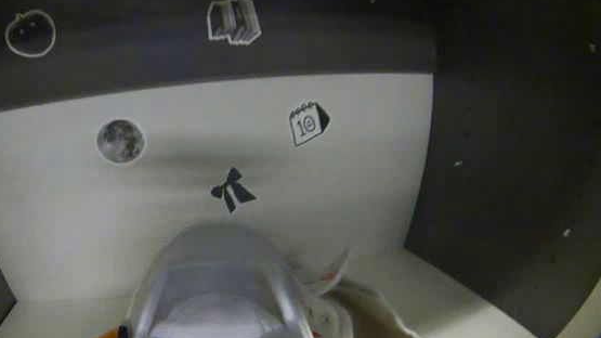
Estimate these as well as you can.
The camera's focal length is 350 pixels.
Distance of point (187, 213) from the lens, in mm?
317 mm

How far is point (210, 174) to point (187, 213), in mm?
50 mm

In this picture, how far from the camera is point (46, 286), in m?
0.282 m

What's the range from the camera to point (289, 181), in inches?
13.8 in

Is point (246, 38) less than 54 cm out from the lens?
Yes

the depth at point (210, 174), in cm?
31.0 cm

